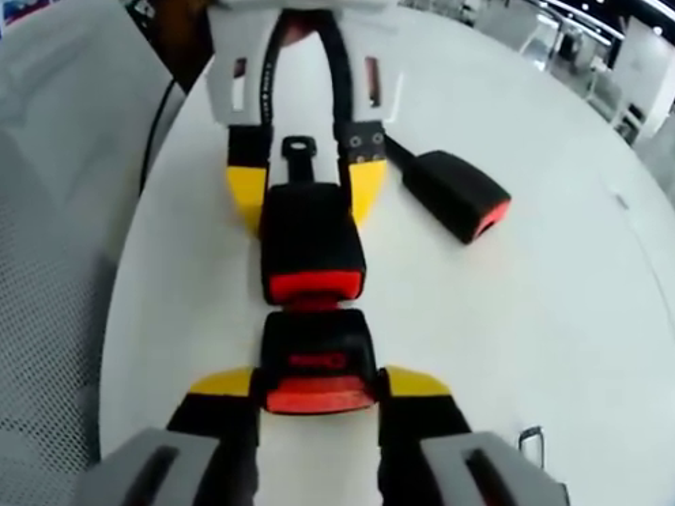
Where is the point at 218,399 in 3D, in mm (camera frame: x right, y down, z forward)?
(-36, 47, 77)

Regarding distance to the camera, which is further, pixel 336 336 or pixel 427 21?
pixel 427 21

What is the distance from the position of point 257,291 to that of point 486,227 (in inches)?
6.39

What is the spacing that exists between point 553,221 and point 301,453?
27.7cm

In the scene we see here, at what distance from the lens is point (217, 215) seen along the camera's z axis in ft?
0.591

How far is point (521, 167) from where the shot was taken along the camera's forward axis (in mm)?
260

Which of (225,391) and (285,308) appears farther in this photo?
(285,308)

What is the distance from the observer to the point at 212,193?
19.1 cm

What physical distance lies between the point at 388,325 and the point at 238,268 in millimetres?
90

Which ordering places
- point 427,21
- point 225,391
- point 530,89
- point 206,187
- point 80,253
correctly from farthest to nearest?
point 427,21, point 530,89, point 206,187, point 80,253, point 225,391

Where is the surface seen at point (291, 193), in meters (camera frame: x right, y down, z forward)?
(-0.026, -0.034, 0.161)

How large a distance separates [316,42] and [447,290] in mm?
504

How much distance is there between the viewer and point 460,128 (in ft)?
0.938

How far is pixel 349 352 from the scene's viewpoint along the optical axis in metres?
0.116

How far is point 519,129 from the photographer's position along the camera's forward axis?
1.051 ft

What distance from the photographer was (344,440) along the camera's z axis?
0.378 feet

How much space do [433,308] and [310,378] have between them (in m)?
0.086

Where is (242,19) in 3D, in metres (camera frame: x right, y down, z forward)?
(-0.039, -0.104, 0.092)

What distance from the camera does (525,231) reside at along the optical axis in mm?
205

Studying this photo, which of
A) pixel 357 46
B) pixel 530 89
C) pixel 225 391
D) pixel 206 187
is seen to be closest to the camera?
pixel 225 391

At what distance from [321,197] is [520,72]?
84.9 centimetres

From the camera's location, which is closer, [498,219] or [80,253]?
[80,253]

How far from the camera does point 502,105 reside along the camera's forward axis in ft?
1.203
